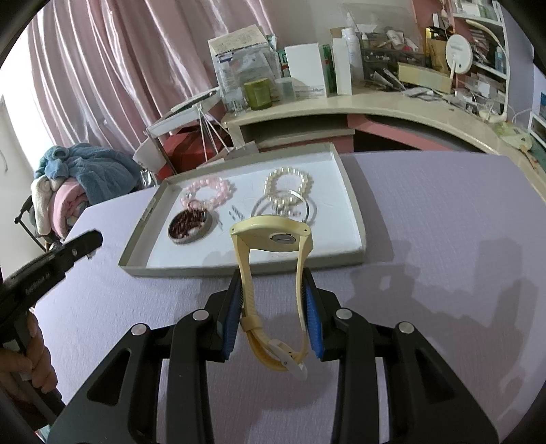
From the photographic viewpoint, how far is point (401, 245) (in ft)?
0.600

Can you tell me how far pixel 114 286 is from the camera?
238 millimetres

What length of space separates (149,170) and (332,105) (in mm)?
602

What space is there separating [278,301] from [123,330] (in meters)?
0.200

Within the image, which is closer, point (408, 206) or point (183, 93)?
point (408, 206)

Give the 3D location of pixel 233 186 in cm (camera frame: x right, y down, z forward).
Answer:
(-6.0, -5.5, 31.3)

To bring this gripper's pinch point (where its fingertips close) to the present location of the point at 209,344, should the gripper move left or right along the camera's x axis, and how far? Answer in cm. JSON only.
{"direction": "left", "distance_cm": 2.4}

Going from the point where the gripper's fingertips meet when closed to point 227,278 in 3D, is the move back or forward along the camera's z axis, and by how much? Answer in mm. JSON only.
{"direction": "forward", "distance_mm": 79}

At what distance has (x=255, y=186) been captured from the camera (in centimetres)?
29.8

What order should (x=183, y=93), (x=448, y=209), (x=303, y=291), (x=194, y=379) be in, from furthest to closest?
1. (x=183, y=93)
2. (x=448, y=209)
3. (x=303, y=291)
4. (x=194, y=379)

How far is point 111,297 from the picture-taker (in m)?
0.225

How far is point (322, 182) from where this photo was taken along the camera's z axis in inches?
10.67

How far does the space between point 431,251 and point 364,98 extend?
0.559 metres

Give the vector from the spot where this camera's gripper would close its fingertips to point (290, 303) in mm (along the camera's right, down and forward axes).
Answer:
(14, 35, 46)

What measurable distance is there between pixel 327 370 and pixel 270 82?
0.698 metres

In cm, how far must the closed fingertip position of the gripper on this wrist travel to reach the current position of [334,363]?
8.6

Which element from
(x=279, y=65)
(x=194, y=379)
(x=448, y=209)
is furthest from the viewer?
(x=279, y=65)

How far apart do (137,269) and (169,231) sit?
72mm

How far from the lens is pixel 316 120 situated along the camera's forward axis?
2.064 ft

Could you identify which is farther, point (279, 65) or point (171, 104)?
point (171, 104)

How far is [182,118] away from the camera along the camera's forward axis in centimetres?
53.0

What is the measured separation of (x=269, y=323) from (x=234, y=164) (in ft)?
0.807

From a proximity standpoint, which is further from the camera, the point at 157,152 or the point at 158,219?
the point at 157,152

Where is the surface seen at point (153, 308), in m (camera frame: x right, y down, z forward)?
(-0.138, 0.099, 0.201)

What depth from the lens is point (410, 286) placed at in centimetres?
15.3

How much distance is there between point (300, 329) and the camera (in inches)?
6.21

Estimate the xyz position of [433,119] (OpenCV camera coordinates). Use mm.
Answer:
(415, -265, 374)
